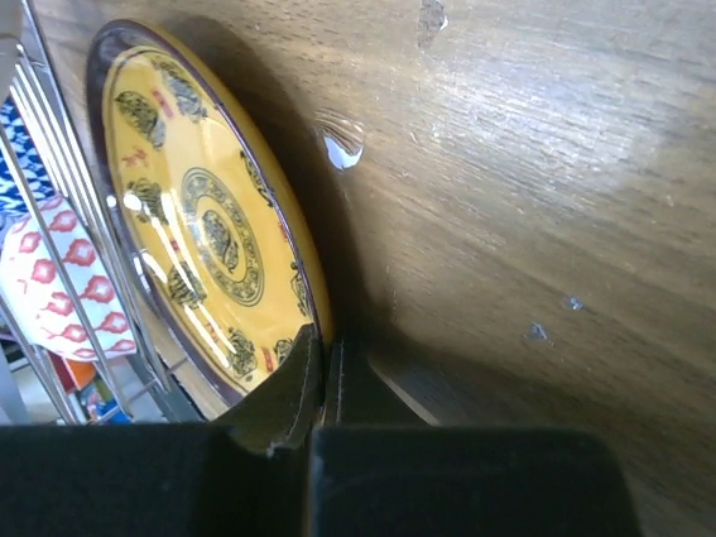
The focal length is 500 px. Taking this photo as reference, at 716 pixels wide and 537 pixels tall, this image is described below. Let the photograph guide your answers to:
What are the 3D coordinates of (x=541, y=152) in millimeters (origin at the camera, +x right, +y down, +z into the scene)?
(28, -18, 77)

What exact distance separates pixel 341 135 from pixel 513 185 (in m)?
0.045

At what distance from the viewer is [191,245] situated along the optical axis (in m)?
0.203

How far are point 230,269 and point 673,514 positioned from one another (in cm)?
15.1

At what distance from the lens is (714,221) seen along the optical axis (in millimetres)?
63

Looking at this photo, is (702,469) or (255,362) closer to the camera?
(702,469)

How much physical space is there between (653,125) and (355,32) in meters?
0.058

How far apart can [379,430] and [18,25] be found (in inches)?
10.68

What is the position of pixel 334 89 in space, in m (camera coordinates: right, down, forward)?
(-0.005, -0.039, 0.109)

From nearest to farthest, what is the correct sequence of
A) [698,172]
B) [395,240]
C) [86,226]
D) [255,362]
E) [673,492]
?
[698,172] < [673,492] < [395,240] < [255,362] < [86,226]

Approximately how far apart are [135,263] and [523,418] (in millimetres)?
184

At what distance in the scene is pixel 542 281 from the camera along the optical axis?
87 mm

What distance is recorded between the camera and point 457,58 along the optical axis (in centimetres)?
8.2

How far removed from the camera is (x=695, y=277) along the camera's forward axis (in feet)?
0.221

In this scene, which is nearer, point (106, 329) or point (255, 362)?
point (255, 362)

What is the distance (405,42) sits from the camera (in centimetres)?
8.9

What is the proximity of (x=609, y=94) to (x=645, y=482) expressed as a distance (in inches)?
2.63

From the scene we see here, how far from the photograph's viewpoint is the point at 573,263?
0.081 m

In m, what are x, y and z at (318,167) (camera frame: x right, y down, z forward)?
(-0.010, -0.025, 0.125)

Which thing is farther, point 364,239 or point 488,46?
point 364,239

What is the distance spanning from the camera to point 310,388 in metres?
0.096

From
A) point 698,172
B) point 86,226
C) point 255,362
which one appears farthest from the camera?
point 86,226

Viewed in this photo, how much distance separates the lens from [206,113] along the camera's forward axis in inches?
5.96
